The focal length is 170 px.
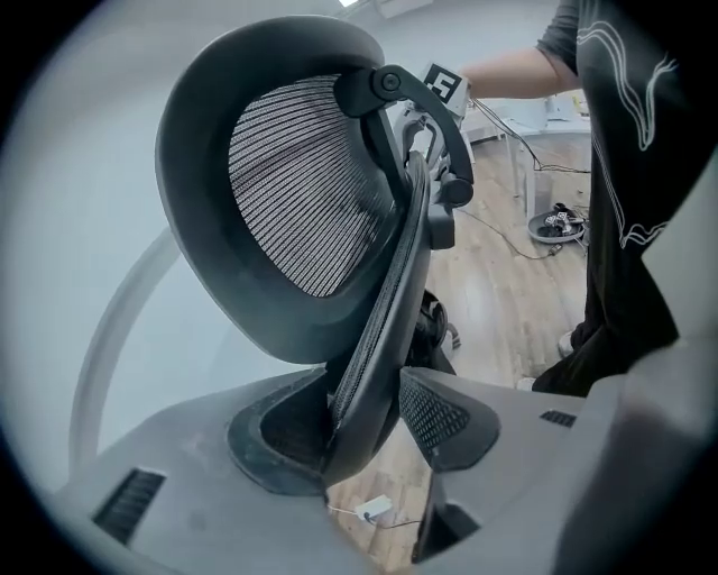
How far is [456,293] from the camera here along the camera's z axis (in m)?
1.076

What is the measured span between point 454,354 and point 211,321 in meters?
1.510

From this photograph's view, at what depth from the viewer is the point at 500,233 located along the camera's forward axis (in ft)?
3.622

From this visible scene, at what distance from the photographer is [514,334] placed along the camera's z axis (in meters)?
0.724

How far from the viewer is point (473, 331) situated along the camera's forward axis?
34.29 inches

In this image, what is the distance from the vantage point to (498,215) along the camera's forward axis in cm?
120.4

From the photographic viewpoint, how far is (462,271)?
1137 millimetres

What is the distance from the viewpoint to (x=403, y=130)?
0.840 feet

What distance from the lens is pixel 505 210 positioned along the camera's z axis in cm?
118.1

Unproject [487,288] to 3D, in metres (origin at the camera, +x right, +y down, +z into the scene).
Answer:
(0.835, 0.010, 0.962)

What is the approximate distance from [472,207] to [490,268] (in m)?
0.831

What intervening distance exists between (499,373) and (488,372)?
5.9 cm

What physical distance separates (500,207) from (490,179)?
2.105 feet

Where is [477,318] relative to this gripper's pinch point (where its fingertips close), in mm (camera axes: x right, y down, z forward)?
(701, 140, 790)

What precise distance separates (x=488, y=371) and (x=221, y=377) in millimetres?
1558

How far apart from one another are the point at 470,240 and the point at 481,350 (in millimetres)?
905

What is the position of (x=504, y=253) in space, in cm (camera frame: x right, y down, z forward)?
(104.9, -24.3, 100.6)

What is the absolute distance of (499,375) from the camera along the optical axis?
0.654m

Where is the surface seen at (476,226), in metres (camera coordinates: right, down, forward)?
(1.027, -0.536, 1.286)
